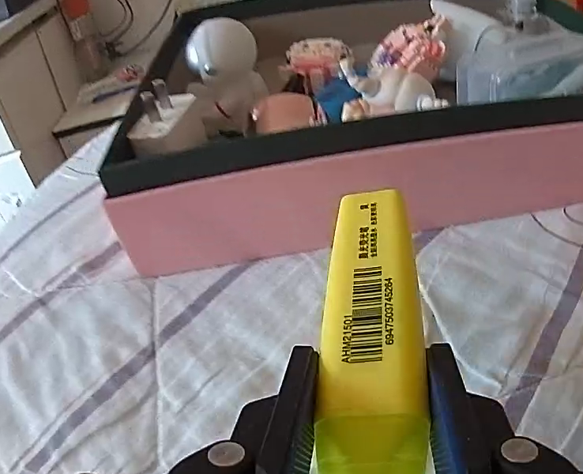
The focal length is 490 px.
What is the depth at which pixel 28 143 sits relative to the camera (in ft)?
3.281

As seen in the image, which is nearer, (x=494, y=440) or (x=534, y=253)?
(x=494, y=440)

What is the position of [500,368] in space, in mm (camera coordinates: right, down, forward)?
(71, 46, 154)

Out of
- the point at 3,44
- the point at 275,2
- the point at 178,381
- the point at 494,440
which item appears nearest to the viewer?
the point at 494,440

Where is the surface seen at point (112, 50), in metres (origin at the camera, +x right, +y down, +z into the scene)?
(-0.551, -0.549, 1.316)

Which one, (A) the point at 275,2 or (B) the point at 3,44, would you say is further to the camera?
(B) the point at 3,44

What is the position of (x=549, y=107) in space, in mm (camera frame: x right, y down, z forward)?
(105, -55, 176)

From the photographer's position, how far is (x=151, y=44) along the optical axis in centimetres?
131.7

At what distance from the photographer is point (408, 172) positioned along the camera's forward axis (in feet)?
0.632

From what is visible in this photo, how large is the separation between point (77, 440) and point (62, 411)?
16mm

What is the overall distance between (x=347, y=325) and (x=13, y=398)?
15.3 centimetres

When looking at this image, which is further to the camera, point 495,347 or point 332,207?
point 332,207

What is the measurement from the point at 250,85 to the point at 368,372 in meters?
0.221

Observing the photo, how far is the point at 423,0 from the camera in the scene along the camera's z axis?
35.9 cm

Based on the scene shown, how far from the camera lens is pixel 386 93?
0.771 feet

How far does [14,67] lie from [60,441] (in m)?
1.059

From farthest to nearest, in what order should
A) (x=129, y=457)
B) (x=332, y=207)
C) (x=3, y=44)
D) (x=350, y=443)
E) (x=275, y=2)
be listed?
1. (x=3, y=44)
2. (x=275, y=2)
3. (x=332, y=207)
4. (x=129, y=457)
5. (x=350, y=443)

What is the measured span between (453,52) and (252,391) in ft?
0.742

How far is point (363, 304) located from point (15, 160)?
42.73 inches

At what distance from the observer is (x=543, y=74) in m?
0.200

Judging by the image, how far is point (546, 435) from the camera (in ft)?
0.428

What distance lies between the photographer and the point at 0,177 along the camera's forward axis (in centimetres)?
99.6

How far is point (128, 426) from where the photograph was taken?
161 mm
